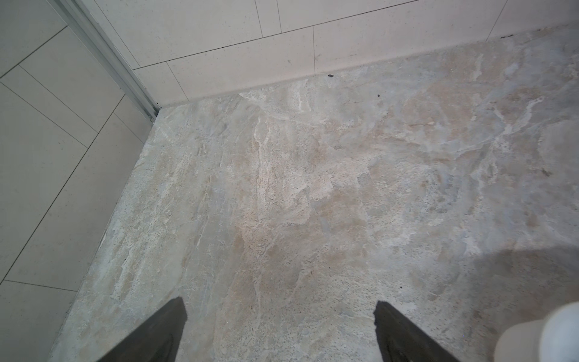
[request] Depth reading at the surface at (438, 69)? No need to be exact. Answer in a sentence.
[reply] The surface at (438, 69) sits 357 mm from the camera.
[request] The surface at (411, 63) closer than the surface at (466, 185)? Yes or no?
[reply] No
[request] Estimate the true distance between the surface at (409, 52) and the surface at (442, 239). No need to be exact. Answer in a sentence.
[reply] The surface at (409, 52) and the surface at (442, 239) are 351 mm apart.
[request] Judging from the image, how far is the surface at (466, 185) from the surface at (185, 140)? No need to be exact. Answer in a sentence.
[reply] The estimated distance from the surface at (185, 140) to the surface at (466, 185) is 440 mm.
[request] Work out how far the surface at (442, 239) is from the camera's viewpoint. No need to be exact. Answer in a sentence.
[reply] The z-distance from the camera to the surface at (442, 239) is 221 mm.
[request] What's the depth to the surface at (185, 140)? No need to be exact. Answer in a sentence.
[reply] From the viewpoint of this photo, the surface at (185, 140) is 386 mm away.
